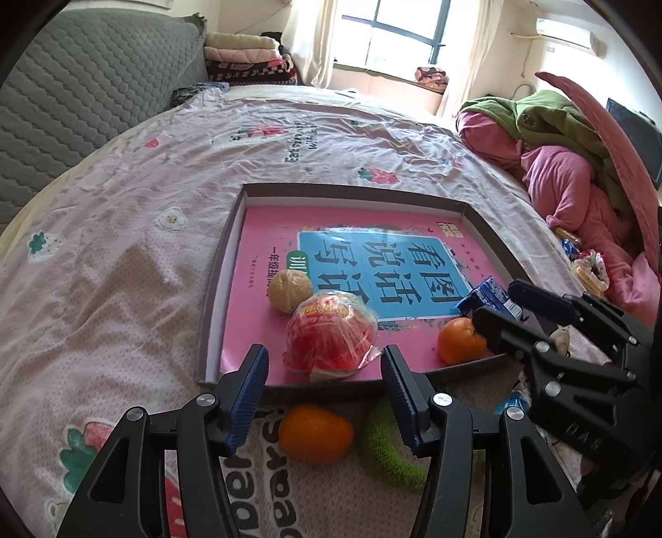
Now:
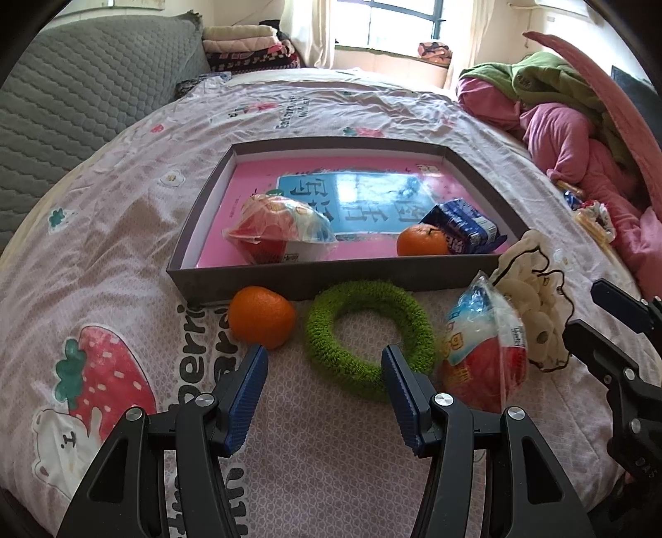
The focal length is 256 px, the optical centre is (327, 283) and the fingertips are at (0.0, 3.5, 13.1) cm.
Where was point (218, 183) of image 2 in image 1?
[231, 237]
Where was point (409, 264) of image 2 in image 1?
[456, 370]
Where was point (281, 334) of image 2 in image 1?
[342, 454]
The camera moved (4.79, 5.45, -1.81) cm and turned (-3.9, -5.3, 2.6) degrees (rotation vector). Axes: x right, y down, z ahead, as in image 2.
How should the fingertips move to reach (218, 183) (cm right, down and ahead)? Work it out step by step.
In image 1: (231, 237)
Lens distortion: too large to triangulate
Depth ≈ 24.1 cm
Right of the camera ≈ -11.6 cm
Down from the camera ≈ -10.8 cm
Offset = (right, down, depth) − fingertips = (-11.6, -10.8, 24.1) − (0.0, 3.5, 13.1) = (-11.6, -14.3, 11.0) cm
If I closed now, would that point be between the fingertips? no
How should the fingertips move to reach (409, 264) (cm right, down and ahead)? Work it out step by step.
In image 1: (456, 370)
Lens distortion: too large to triangulate
Depth ≈ 15.5 cm
Right of the camera ≈ 5.2 cm
Down from the camera ≈ -1.2 cm
Offset = (right, down, depth) − fingertips = (5.2, -1.2, 15.5) − (0.0, 3.5, 13.1) = (5.2, -4.7, 2.4) cm
If I closed now, would that point be between the fingertips? no
